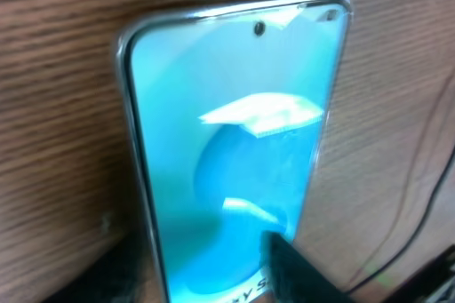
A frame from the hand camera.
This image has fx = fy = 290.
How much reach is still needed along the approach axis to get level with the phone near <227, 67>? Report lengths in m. 0.006
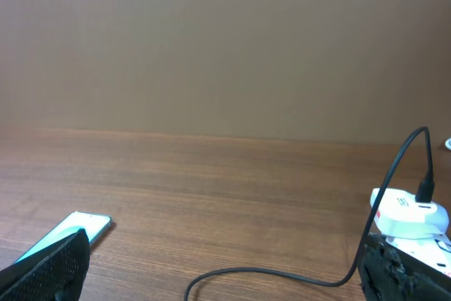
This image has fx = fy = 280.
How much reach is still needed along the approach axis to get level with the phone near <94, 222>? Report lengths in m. 0.229
